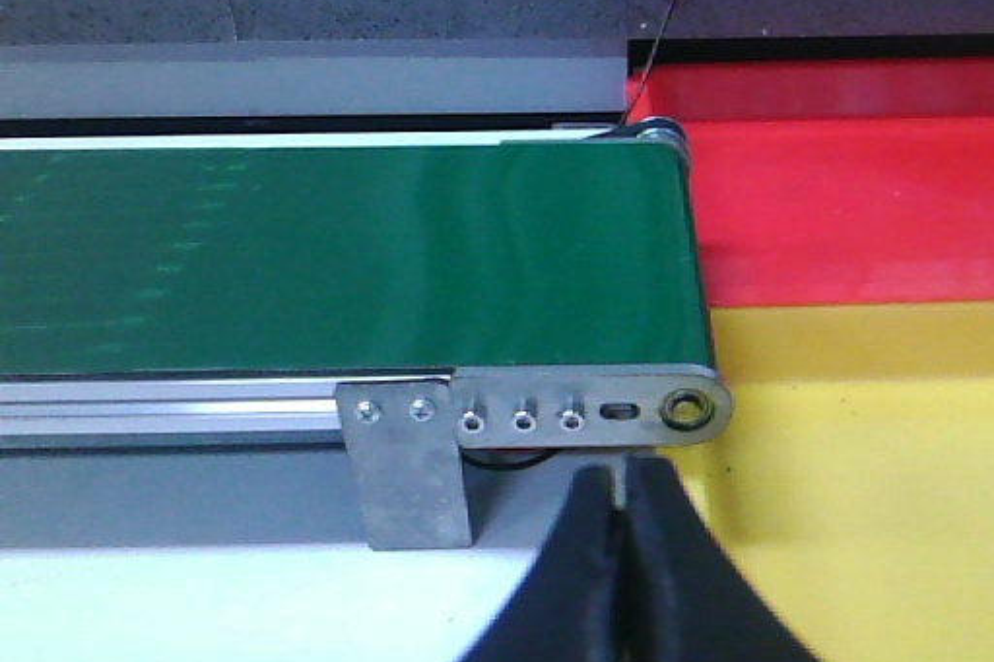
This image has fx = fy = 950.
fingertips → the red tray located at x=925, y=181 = 43.7 cm
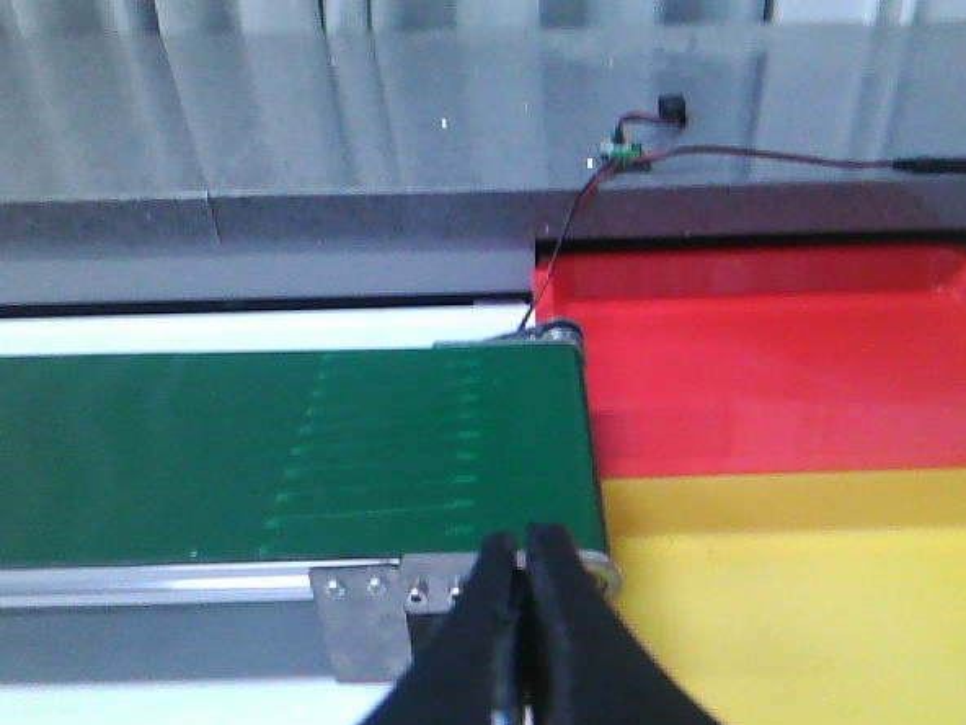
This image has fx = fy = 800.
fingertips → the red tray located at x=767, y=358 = 44.1 cm
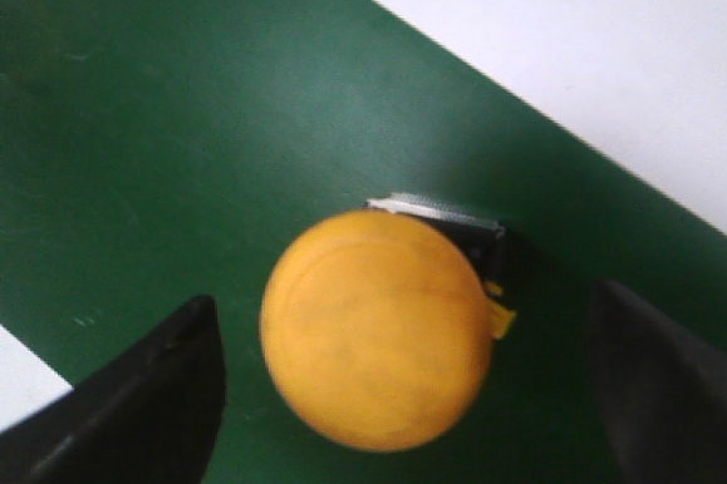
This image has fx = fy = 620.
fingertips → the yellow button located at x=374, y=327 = 1.7 cm
